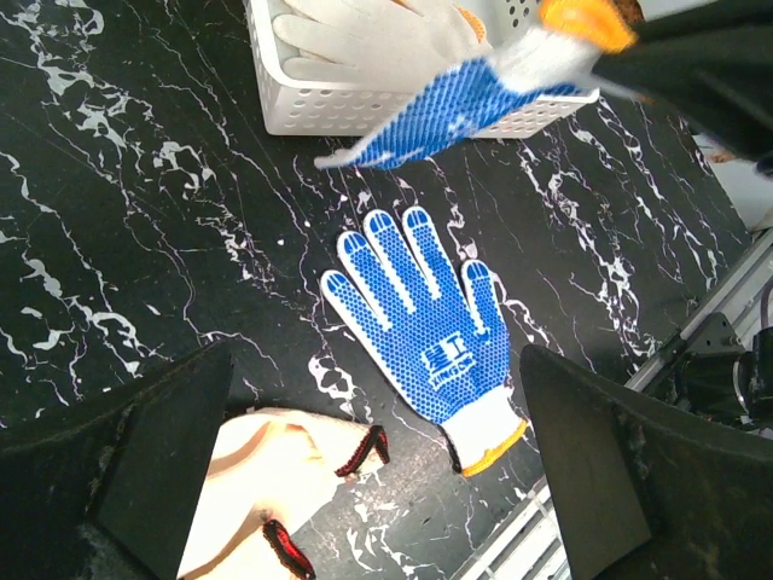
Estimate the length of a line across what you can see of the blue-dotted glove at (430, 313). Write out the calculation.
Real size ≈ 21.4 cm
Edges: (365, 231), (522, 430)
Size in pixels = sqrt((522 - 365)^2 + (430 - 231)^2) = 253 px
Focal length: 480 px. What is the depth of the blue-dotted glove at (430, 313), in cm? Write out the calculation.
Distance from the camera = focal length * real size / size in pixels = 480 * 21.4 / 253 = 40.6 cm
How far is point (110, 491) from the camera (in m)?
0.084
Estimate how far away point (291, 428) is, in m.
0.315
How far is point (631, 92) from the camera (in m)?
0.204
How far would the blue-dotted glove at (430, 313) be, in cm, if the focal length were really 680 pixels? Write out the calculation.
Distance from the camera = focal length * real size / size in pixels = 680 * 21.4 / 253 = 57.5 cm
